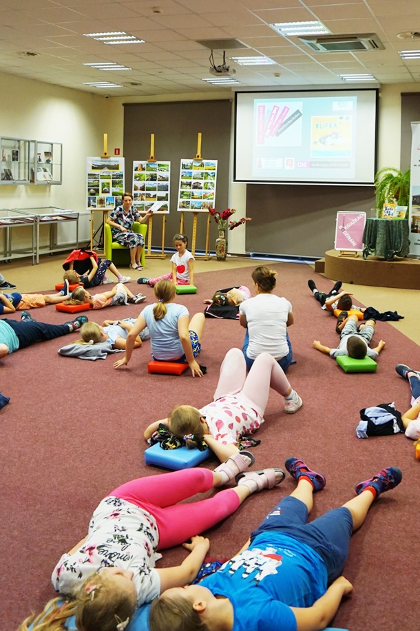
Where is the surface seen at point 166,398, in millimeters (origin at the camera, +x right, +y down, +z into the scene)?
(-316, 607, 5051)

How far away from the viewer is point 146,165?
14.9m

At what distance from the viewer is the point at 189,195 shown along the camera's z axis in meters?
14.4

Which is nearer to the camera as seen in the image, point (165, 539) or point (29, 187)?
point (165, 539)

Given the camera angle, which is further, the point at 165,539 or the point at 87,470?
the point at 87,470

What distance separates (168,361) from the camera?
5.78m

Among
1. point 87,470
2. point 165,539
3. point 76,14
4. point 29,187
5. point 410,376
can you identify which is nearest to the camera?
point 165,539

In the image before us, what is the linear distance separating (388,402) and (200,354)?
1991 millimetres

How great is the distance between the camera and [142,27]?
334 inches

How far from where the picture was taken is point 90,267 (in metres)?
10.0

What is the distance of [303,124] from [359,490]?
35.7 feet

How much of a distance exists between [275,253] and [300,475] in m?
11.1

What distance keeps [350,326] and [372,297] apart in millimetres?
3027

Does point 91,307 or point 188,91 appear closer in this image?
point 91,307

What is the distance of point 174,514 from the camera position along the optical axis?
2990 mm

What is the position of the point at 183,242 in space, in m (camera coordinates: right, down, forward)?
(-0.36, -1.00, 9.23)

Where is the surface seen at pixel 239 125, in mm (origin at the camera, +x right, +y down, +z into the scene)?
(601, -3898, 13874)

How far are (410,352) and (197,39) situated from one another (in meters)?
5.30

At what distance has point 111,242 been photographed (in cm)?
1227

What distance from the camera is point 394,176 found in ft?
41.1

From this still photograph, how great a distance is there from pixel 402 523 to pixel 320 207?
1104cm

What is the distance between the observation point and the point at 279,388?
4616mm

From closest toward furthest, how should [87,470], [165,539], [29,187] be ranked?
[165,539], [87,470], [29,187]
